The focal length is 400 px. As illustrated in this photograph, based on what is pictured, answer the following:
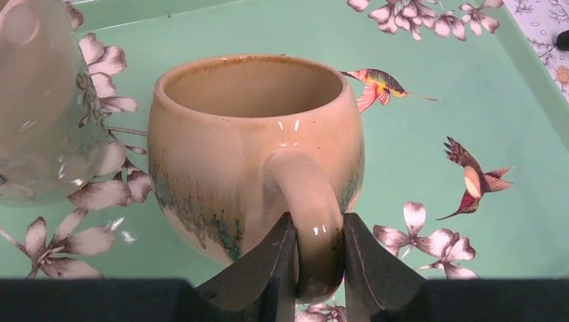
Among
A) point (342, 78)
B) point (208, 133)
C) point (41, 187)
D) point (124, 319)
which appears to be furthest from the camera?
point (41, 187)

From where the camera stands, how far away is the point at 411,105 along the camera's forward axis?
0.299 metres

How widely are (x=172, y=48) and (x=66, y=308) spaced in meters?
0.267

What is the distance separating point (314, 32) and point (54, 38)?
20.0 centimetres

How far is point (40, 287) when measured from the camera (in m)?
0.036

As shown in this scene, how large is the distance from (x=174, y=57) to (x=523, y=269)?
11.23 inches

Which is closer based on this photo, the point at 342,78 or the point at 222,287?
the point at 222,287

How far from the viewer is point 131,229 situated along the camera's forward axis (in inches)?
9.28

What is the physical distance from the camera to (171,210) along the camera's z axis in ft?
0.550

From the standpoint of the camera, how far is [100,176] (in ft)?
0.799

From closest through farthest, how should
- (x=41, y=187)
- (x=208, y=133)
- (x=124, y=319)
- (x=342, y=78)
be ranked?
1. (x=124, y=319)
2. (x=208, y=133)
3. (x=342, y=78)
4. (x=41, y=187)

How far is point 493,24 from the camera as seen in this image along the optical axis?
0.344m

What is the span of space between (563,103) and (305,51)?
22.3 centimetres

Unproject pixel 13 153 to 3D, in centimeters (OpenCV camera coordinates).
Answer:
(-10.1, -0.3, 16.1)

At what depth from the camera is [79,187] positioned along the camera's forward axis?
235mm

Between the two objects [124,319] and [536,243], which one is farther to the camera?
[536,243]

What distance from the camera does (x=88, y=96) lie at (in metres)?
0.190

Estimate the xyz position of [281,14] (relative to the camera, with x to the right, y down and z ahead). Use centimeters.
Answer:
(-0.2, -11.1, 30.6)

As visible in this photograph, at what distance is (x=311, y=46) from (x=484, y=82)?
0.150 meters

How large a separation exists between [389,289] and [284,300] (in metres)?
0.025

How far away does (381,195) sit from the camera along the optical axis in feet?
0.881

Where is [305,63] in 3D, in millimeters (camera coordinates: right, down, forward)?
(11, -49, 202)
